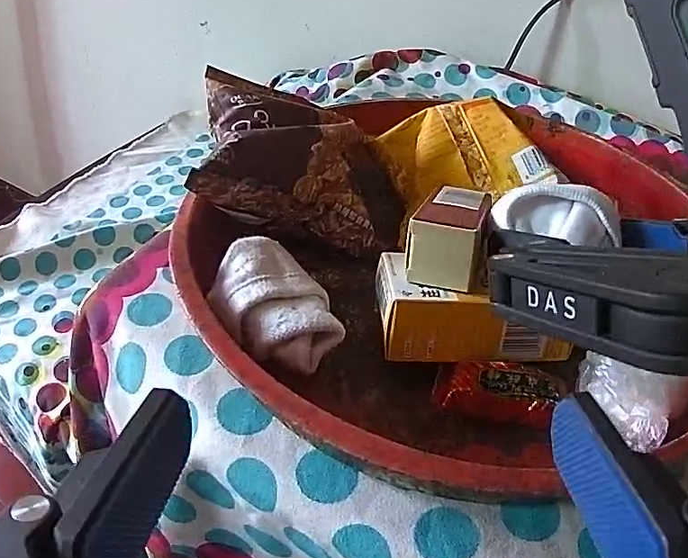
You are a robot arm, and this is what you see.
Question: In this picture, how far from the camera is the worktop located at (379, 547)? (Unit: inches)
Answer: 7.5 inches.

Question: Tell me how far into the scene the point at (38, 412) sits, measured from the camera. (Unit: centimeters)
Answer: 39.4 centimeters.

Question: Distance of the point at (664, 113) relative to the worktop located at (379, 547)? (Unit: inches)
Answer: 21.2 inches.

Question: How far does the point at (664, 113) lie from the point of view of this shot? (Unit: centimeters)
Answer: 50.8 centimeters.

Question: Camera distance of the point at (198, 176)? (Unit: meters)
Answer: 0.255 meters.

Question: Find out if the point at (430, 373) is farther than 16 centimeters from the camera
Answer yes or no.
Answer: Yes.

